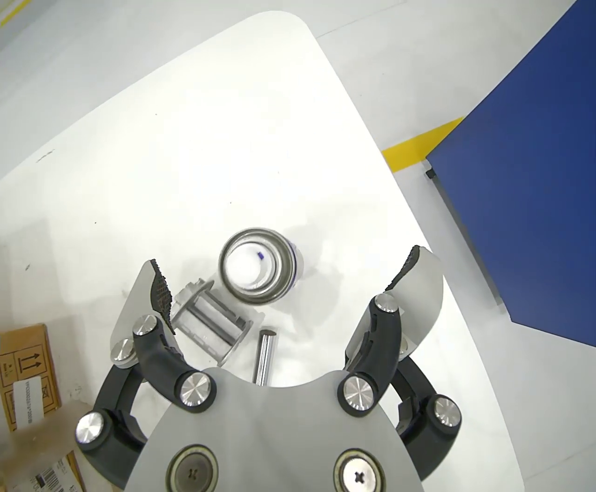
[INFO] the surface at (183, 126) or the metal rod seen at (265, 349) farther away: the surface at (183, 126)
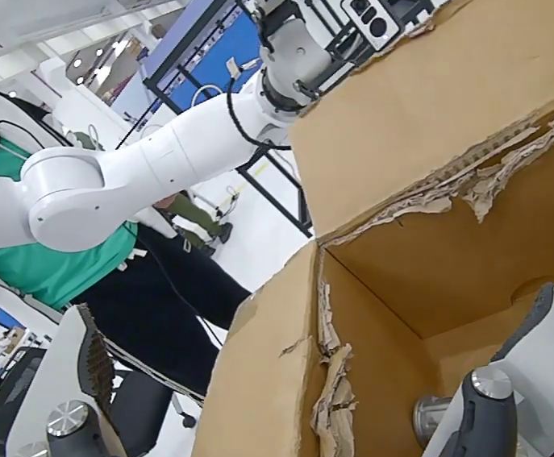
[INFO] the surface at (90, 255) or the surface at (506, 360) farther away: the surface at (90, 255)
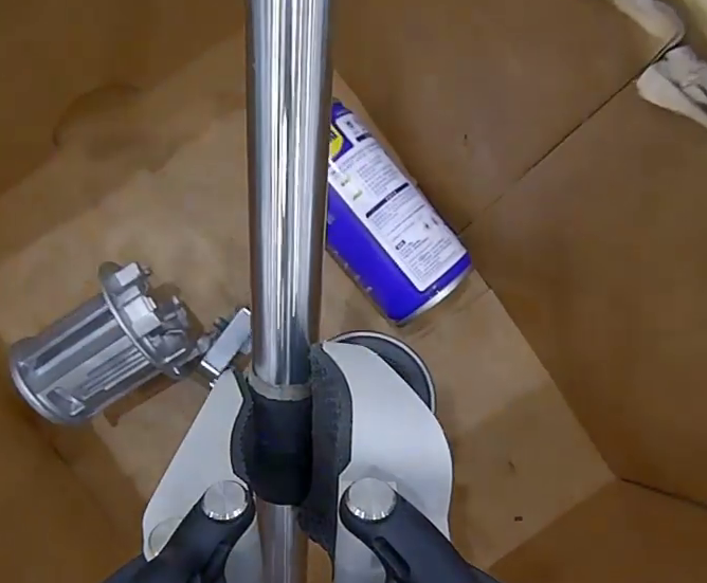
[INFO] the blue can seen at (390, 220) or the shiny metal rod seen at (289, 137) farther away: the blue can
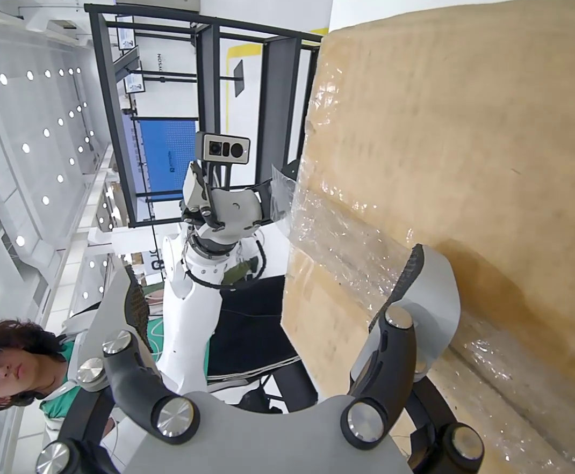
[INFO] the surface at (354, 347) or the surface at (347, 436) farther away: the surface at (354, 347)
